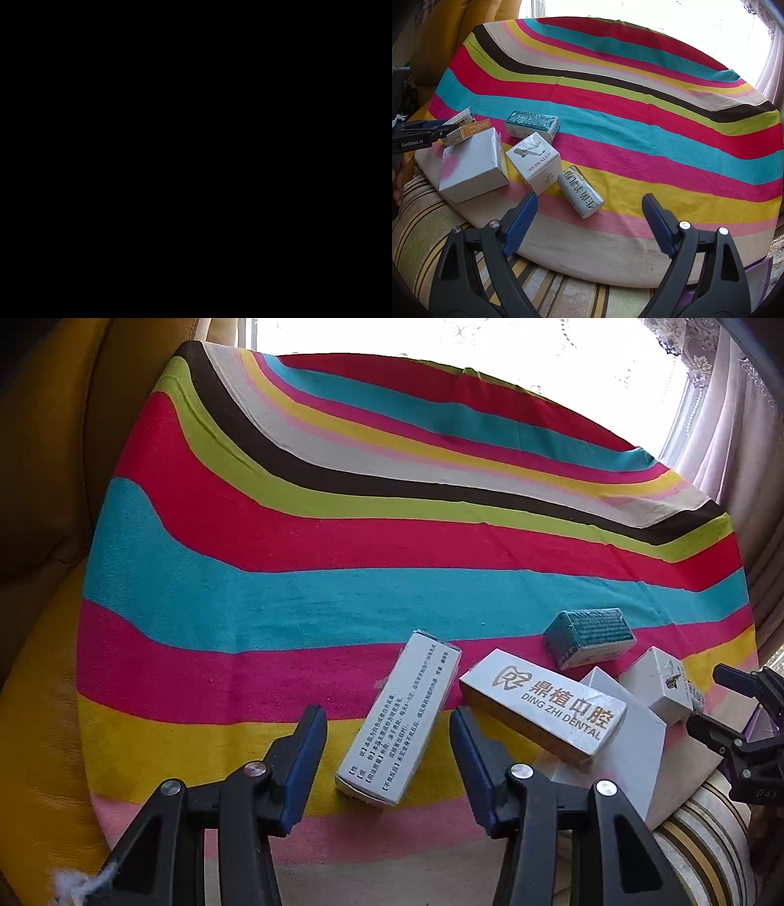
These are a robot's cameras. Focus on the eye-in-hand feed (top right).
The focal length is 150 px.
real distance the grey cylinder-like box at (580, 192) to the cloth at (636, 122): 0.160 m
d_depth(the cloth at (636, 122), the grey cylinder-like box at (580, 192)): 0.107 m
sensor-to-point (698, 216) distance: 0.143 m
which farther point (661, 37) or point (642, 191): Point (661, 37)
which farther point (676, 77) or point (502, 154): Point (676, 77)
